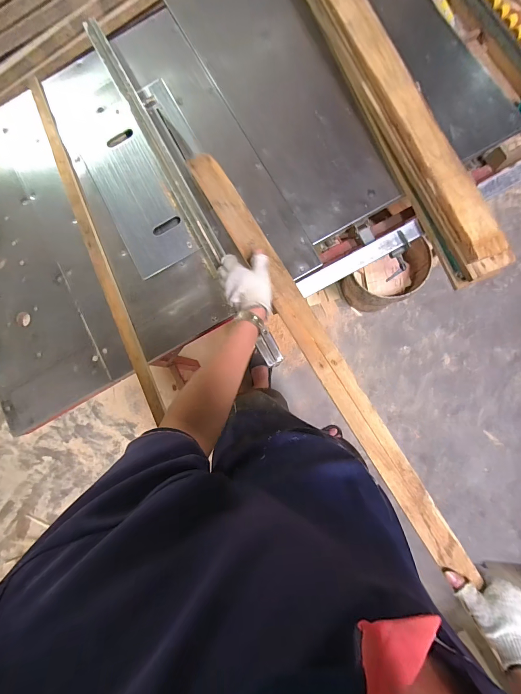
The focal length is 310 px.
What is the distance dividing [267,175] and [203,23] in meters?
0.467

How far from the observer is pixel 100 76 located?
2.671 feet

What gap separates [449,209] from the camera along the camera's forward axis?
639 mm

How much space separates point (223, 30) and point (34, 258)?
775 mm

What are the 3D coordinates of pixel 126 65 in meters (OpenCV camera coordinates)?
(-0.348, -0.732, 0.801)

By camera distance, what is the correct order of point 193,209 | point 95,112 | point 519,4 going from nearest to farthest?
point 193,209 < point 95,112 < point 519,4

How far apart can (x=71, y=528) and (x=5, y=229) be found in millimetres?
908

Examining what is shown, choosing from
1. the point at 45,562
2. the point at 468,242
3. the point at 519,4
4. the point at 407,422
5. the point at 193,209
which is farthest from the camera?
the point at 519,4

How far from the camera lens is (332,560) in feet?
0.778

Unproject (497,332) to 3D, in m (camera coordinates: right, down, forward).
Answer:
(1.002, -0.062, 1.303)

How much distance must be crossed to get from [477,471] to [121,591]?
4.831 ft

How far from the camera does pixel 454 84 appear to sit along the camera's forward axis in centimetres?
72.0

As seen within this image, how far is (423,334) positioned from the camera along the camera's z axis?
1331 mm

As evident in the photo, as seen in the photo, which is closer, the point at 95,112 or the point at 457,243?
the point at 457,243

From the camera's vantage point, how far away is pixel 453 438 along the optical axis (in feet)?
4.123

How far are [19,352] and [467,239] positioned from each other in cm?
105.6

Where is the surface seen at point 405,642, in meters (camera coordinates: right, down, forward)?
(0.072, 0.147, 0.154)

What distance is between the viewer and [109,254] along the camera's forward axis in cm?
76.0

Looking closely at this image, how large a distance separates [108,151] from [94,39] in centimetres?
27.3

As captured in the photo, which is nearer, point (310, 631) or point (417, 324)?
point (310, 631)

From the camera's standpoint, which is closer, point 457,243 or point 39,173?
point 457,243

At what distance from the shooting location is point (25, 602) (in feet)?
0.443

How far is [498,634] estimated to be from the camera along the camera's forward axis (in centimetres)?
45.3
